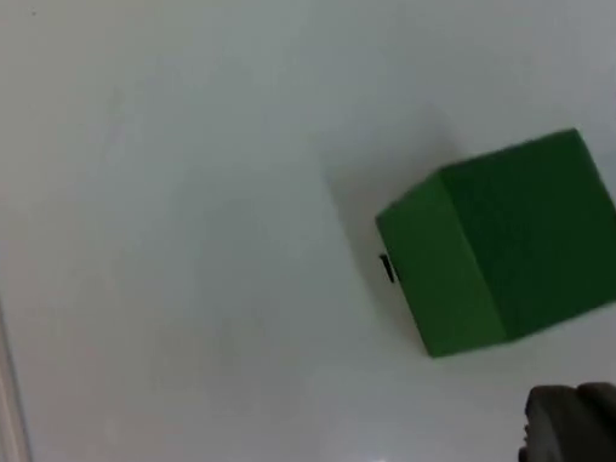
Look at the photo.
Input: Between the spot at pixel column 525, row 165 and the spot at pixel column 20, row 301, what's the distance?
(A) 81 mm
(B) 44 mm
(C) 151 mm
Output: (C)
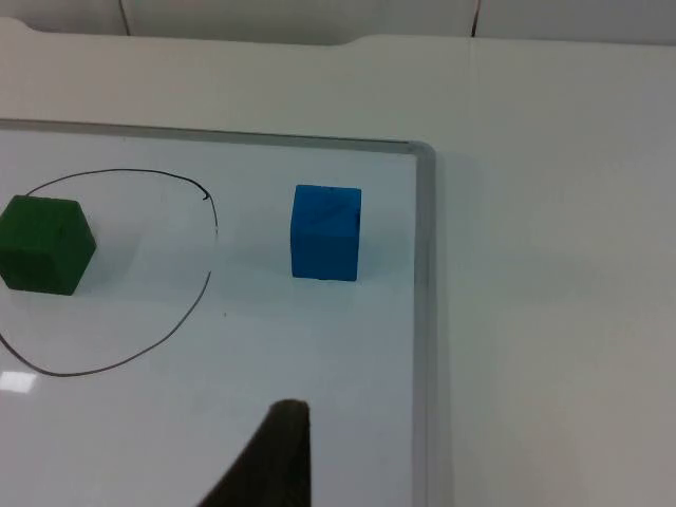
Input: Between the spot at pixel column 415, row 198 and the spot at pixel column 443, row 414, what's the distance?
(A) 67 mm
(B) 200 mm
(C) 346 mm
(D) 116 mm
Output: (B)
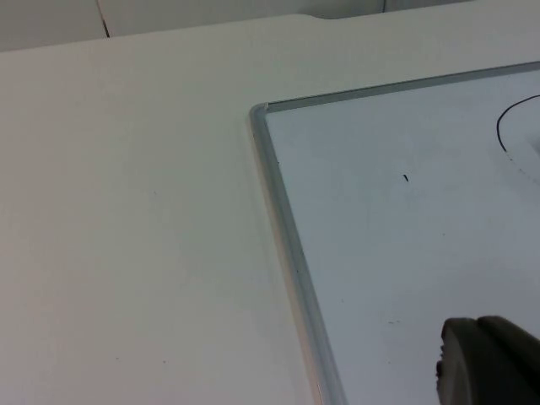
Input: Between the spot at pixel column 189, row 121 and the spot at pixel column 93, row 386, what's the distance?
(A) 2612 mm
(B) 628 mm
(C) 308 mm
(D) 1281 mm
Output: (C)
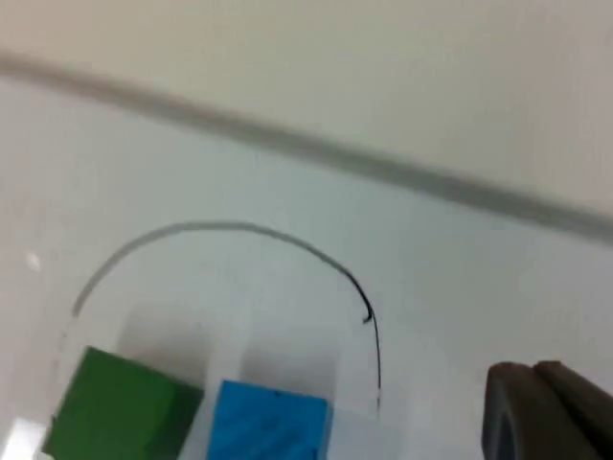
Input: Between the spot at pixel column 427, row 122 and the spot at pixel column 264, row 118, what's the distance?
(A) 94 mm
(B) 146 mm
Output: (A)
